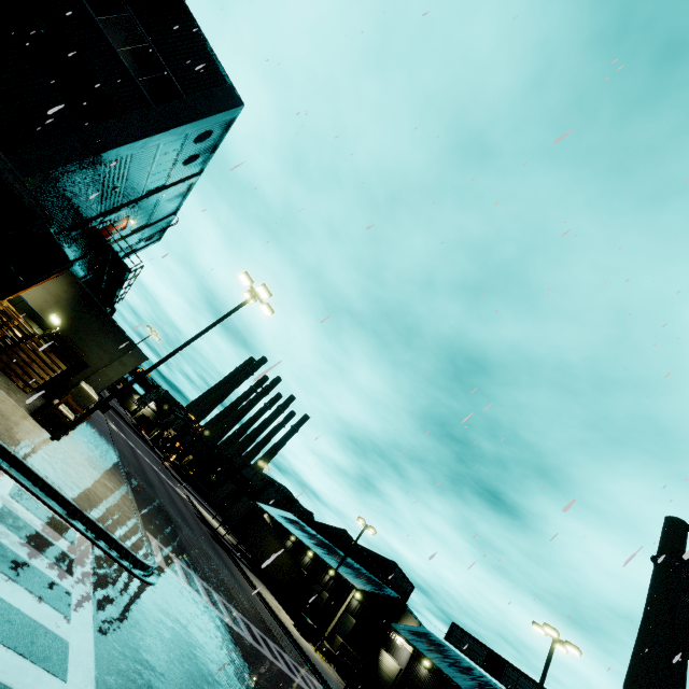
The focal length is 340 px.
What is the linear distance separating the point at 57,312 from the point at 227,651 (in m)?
18.3

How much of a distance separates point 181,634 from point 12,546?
208 inches

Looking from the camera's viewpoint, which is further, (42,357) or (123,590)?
(42,357)

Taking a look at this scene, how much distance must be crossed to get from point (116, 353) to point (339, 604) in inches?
1400

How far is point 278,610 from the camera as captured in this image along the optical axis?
2748cm

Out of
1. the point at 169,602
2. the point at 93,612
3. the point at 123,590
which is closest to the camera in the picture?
the point at 93,612

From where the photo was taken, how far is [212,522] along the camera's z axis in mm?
44062

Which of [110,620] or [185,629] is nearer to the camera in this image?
[110,620]

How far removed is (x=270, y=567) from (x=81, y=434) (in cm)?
2624

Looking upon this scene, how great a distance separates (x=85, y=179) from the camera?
15.1 metres

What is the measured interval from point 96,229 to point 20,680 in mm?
23395

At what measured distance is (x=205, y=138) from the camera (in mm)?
18531

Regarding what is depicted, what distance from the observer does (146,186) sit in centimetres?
2030

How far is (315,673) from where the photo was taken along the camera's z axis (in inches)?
803

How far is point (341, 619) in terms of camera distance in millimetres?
36719

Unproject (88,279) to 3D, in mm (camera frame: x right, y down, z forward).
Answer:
(-26371, -6718, 35531)

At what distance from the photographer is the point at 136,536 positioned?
11.5 meters

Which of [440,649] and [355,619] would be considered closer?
[440,649]

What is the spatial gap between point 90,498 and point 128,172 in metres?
15.0

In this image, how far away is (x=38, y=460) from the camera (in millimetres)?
9594

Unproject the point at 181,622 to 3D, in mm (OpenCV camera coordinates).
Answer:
(-4601, 7851, 9719)

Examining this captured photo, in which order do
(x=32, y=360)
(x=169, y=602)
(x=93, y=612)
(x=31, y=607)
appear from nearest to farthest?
(x=31, y=607) < (x=93, y=612) < (x=169, y=602) < (x=32, y=360)

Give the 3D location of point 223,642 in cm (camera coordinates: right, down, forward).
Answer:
(-400, 984, 1139)
